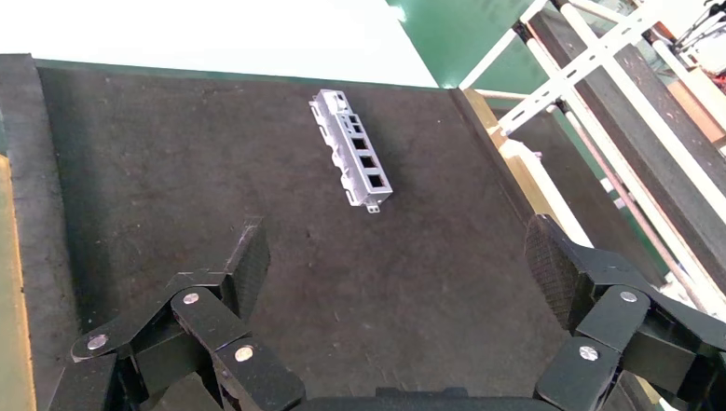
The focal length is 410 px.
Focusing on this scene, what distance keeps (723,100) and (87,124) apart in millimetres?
1746

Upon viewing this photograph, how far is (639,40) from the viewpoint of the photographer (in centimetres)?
141.3

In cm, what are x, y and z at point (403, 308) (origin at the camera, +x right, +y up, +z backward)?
(3.3, -8.4, -32.8)

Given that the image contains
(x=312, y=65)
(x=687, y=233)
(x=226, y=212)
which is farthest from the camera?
(x=687, y=233)

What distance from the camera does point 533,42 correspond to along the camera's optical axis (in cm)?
103.3

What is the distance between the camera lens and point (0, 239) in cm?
22.7

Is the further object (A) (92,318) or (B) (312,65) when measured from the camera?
(B) (312,65)

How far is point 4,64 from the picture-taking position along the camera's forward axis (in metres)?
0.266

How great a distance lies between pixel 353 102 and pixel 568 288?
1.166 feet

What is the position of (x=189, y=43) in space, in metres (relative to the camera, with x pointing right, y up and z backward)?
(-0.189, 0.177, -0.445)

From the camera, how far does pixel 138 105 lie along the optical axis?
12.34 inches

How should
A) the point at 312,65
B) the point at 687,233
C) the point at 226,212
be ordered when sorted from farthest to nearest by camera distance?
the point at 687,233 → the point at 312,65 → the point at 226,212

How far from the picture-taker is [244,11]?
1.761 feet

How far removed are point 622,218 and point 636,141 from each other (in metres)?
0.716

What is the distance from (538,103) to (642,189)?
0.463 m

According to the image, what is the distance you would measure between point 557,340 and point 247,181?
0.332 metres

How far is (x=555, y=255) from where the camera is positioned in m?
0.134

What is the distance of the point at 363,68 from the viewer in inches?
25.94

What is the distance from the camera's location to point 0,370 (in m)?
0.203

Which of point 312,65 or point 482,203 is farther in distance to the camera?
point 312,65

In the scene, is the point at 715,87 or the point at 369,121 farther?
the point at 715,87

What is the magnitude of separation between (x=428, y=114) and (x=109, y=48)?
0.335 m

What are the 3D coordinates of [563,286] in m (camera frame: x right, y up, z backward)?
(0.064, -0.026, -0.128)
